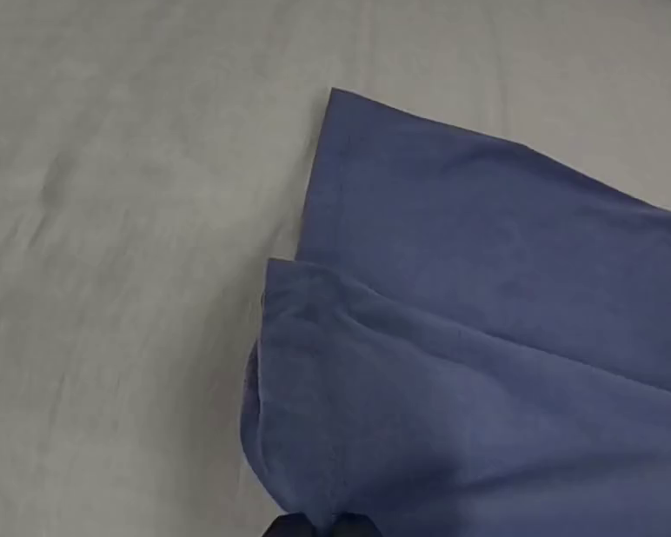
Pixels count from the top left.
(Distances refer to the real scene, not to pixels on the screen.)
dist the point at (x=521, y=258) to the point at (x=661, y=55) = 55.5 cm.
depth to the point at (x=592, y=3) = 60.3 cm.
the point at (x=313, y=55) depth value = 36.7 cm.
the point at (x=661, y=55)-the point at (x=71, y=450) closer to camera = The point at (x=71, y=450).
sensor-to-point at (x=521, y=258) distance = 27.3 cm.
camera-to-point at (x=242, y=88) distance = 33.3 cm.
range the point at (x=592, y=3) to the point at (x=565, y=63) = 26.7 cm.
